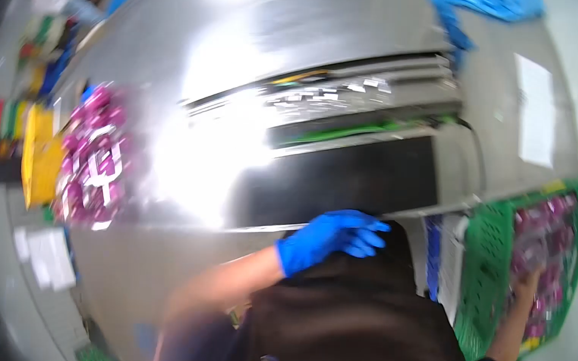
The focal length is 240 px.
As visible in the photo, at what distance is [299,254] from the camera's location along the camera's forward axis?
0.319m

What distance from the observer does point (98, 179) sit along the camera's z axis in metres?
0.619

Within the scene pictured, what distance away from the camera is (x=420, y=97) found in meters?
0.292

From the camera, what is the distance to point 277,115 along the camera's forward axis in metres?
0.368

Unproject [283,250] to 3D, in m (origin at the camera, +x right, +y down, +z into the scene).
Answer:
(-0.008, 0.098, 0.318)

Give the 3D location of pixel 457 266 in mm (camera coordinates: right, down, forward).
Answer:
(595, 317, 635)

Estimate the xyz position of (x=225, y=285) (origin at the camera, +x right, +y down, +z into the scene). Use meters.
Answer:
(-0.094, 0.153, 0.308)

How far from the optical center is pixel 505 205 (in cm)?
34.5

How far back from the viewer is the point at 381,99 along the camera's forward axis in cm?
30.9

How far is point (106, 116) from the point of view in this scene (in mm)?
617

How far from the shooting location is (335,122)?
349 millimetres

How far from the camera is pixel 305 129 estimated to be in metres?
0.370
